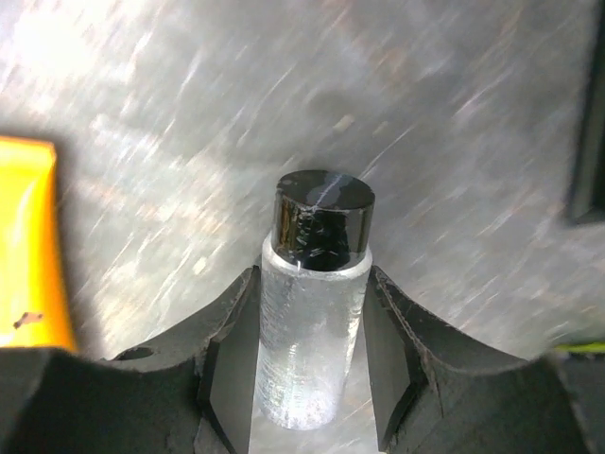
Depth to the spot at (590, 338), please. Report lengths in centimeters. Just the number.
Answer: 17.8
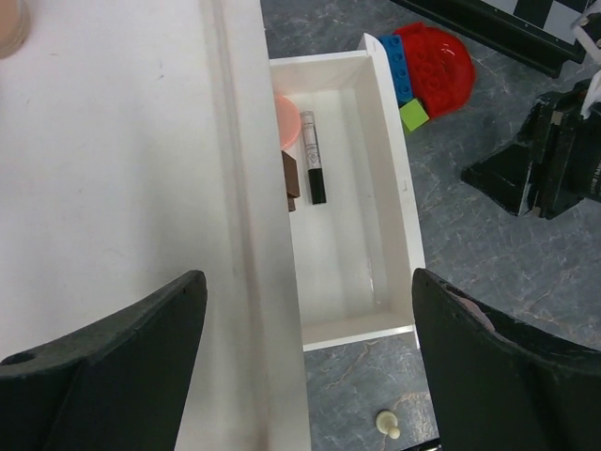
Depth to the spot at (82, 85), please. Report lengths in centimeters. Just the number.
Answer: 15.9
